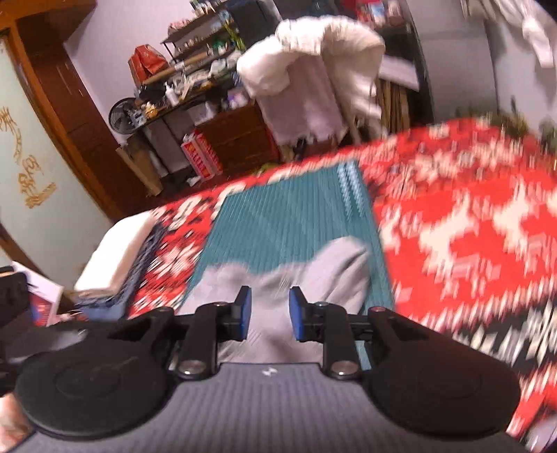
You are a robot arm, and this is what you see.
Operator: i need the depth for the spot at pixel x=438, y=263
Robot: roughly 0.256 m
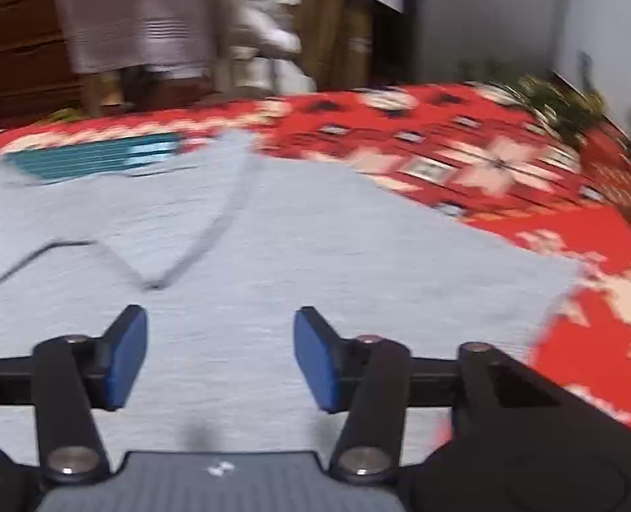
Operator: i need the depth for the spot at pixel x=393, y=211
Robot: roughly 0.336 m
